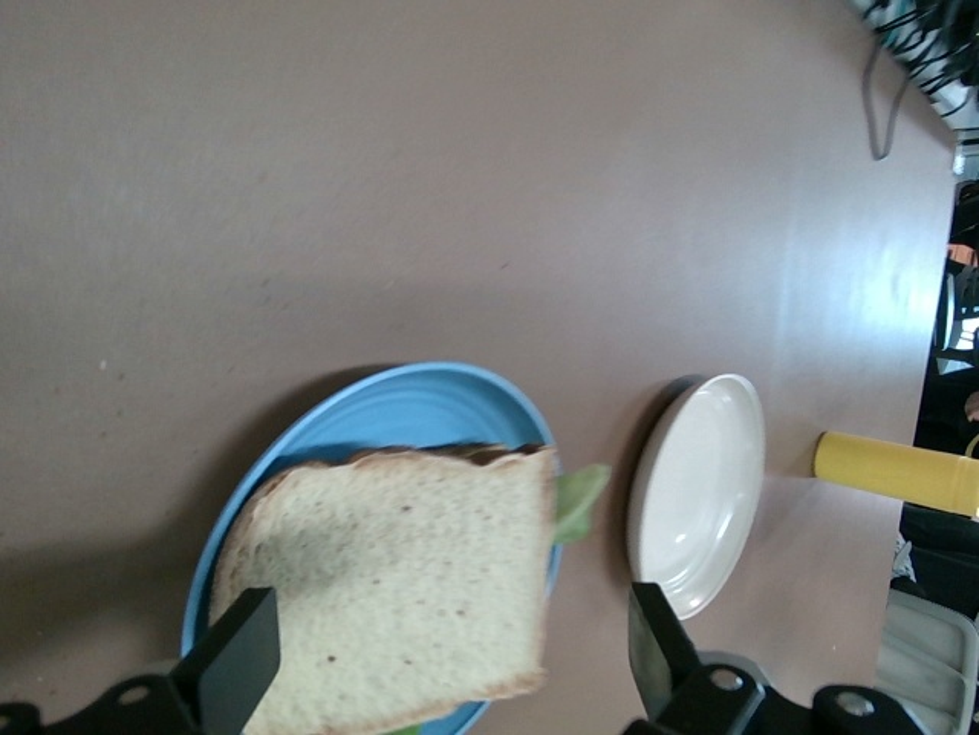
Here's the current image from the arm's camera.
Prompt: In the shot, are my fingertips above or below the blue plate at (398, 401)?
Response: below

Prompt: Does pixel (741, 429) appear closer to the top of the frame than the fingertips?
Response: yes

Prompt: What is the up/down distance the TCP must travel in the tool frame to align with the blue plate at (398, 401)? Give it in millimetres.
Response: 41 millimetres up

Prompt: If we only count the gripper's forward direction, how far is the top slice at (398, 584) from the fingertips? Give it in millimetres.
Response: 61 millimetres

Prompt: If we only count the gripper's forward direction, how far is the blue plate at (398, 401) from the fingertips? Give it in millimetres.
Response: 107 millimetres

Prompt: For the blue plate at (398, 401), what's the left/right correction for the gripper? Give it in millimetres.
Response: 33 millimetres left

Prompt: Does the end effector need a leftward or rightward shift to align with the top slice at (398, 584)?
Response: left

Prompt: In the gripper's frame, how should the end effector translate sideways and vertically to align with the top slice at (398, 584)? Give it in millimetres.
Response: 27 millimetres left, 24 millimetres down

